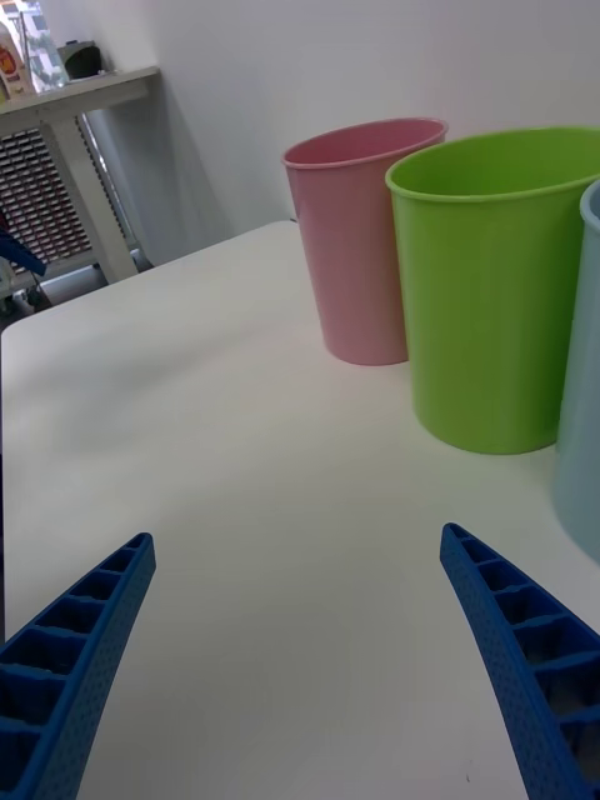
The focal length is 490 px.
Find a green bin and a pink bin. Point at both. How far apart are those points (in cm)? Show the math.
Green bin: at (494, 289), depth ~ 33.2 cm
Pink bin: at (363, 239), depth ~ 46.2 cm
Gap in the image plane ~ 10.5 cm
Depth gap = 46.2 - 33.2 = 13.0 cm
Straight-line distance = sqrt(gap in the image plane**2 + depth gap**2) = sqrt(10.5**2 + 13.0**2) = 16.7 cm
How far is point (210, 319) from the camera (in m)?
0.738
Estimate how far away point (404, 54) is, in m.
0.583
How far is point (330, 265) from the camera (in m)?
0.497
